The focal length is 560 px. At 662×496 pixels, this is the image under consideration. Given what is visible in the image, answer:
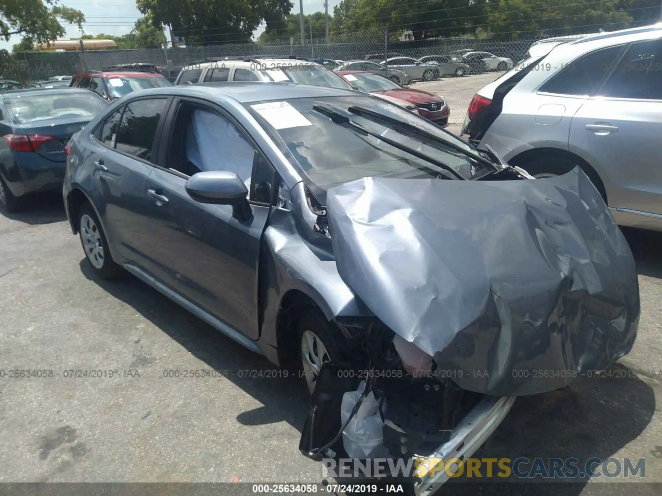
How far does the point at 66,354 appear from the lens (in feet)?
12.8

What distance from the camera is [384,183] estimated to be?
105 inches

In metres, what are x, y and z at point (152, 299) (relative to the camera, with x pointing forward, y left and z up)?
(4.68, 1.49, -0.43)

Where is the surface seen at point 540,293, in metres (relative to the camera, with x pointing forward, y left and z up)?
(2.26, -0.84, -0.19)

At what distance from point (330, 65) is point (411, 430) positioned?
22752 mm

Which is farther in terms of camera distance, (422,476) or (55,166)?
(55,166)

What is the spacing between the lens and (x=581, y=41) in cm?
493

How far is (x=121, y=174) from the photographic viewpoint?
420 centimetres

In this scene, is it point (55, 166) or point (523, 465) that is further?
point (55, 166)

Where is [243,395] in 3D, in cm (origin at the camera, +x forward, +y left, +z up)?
(333, 52, -88)

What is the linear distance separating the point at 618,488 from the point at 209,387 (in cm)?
225

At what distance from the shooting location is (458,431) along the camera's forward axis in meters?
2.19

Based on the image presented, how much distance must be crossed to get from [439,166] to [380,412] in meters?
1.67

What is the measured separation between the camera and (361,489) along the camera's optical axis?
7.98 feet

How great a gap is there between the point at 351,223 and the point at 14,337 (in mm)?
3115

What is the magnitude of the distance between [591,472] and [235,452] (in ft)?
5.66

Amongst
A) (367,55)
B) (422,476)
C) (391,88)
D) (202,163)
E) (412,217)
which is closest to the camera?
(422,476)

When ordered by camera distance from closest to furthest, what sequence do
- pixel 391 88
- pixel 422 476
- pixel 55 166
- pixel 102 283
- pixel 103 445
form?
pixel 422 476 < pixel 103 445 < pixel 102 283 < pixel 55 166 < pixel 391 88

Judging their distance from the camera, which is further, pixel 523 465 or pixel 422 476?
pixel 523 465

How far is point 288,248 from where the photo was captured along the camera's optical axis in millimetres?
2840

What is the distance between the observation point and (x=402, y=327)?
2119mm

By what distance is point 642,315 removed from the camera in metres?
3.95

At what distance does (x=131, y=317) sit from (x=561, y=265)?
326cm
